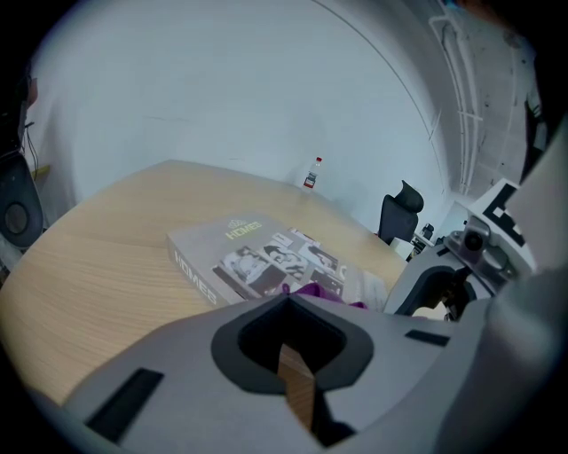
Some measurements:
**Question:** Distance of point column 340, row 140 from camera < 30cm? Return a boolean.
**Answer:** False

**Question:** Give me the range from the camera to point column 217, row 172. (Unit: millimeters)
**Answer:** 591mm

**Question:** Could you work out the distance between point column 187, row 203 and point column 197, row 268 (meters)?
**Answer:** 0.230m

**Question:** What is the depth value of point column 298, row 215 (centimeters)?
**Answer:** 42.8cm

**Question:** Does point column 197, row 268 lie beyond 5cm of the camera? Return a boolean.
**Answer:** True

